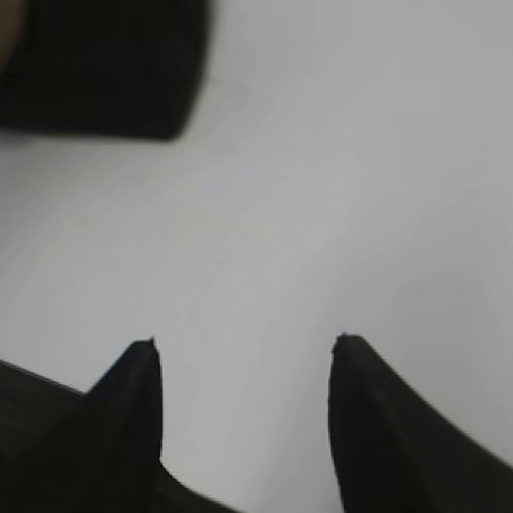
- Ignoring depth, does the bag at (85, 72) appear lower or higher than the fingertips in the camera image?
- In the camera image, the bag at (85, 72) appears higher than the fingertips.
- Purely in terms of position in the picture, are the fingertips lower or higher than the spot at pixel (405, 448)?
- The fingertips are higher in the picture.
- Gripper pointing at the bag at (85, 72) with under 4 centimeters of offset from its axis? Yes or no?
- no
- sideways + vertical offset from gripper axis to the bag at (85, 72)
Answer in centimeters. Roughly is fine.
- You'd move 9 centimeters left and 3 centimeters up.
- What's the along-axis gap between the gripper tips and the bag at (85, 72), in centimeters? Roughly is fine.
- Around 27 centimeters to go.
